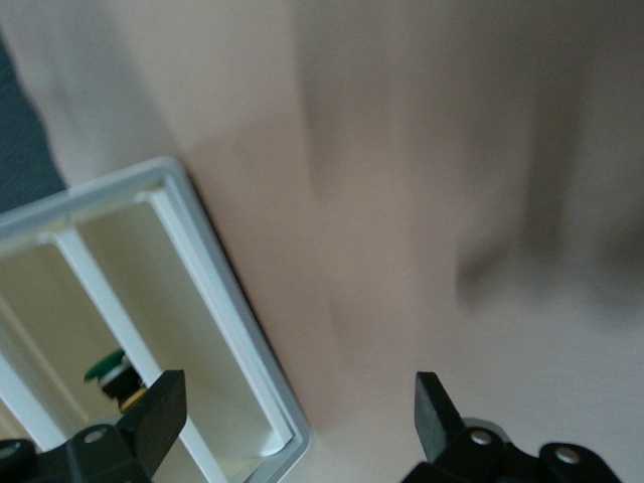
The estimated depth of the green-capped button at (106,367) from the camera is 31 cm.
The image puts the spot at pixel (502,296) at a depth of 15 cm.
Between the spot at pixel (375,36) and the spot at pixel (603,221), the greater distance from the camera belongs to the spot at pixel (375,36).
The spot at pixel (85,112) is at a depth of 40 cm.
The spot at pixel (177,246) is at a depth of 30 cm.
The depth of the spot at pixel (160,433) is 13 cm.
